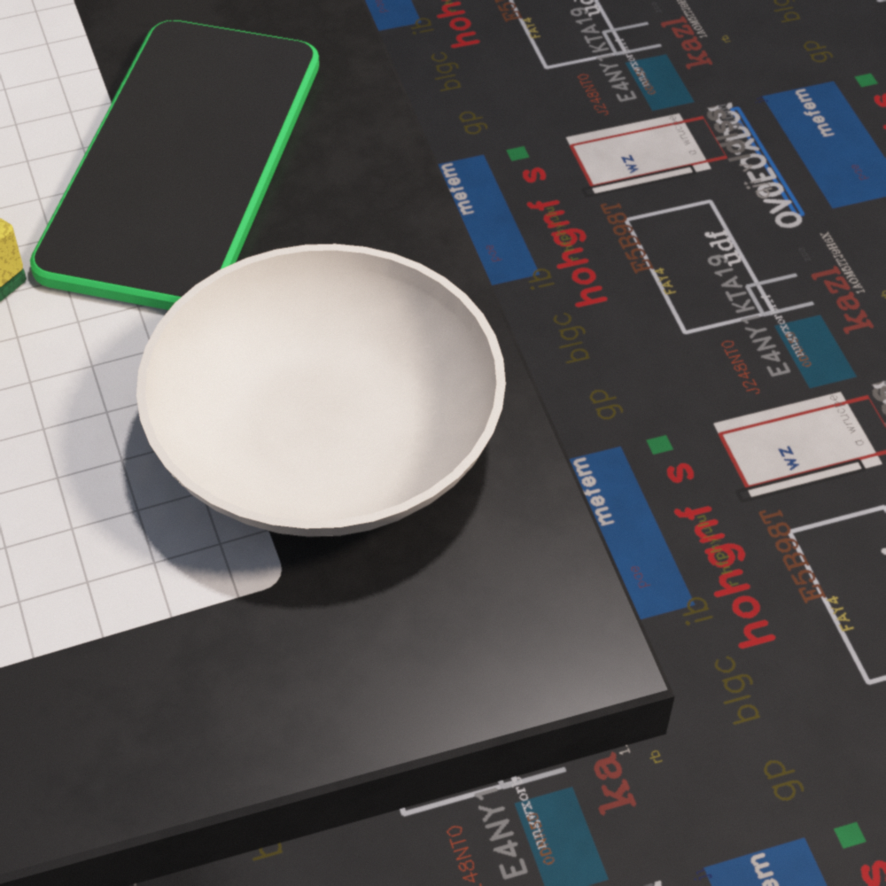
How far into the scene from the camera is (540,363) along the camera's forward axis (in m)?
1.619

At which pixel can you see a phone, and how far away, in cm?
[176, 165], 69.9 cm

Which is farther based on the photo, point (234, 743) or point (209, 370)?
point (209, 370)

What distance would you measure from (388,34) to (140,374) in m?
1.367

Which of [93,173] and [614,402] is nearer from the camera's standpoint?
[93,173]

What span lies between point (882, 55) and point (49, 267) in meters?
1.419

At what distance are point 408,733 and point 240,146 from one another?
27.0 cm

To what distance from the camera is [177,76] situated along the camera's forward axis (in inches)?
28.81

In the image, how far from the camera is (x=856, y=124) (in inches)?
71.71

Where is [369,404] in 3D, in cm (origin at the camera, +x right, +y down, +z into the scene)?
(-2.6, -1.4, 63.1)

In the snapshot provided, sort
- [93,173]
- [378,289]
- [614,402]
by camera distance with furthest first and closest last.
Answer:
[614,402] → [93,173] → [378,289]

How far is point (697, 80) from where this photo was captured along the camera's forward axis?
6.107 ft

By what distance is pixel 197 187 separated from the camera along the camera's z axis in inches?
27.24

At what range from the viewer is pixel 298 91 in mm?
727

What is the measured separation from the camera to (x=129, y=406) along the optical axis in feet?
2.082

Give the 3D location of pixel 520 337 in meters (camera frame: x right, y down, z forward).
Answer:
(0.073, -0.099, 1.638)

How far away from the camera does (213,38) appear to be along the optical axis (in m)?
0.747

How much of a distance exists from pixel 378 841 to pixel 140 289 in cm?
76.3
